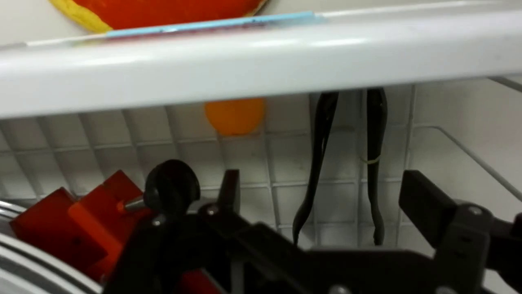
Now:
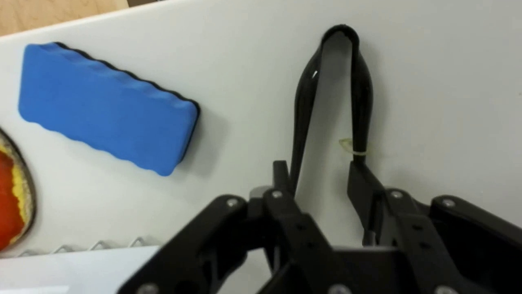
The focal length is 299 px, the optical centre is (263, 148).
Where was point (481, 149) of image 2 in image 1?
out of view
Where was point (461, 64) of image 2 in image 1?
out of view
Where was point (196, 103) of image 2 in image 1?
out of view
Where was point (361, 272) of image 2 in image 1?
on the gripper
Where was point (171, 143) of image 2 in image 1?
out of view
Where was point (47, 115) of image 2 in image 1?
out of view
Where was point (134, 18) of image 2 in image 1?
out of view
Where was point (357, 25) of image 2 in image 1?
out of view
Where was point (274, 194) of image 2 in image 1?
on the gripper
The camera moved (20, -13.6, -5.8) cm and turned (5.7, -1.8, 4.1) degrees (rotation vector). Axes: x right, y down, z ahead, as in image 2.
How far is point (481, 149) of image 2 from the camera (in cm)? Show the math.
Same point in image 1: out of view, so can't triangulate
Depth by eye ≈ 19.9 cm
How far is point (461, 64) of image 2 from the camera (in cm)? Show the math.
Same point in image 1: out of view, so can't triangulate
Depth by eye ≈ 18.0 cm
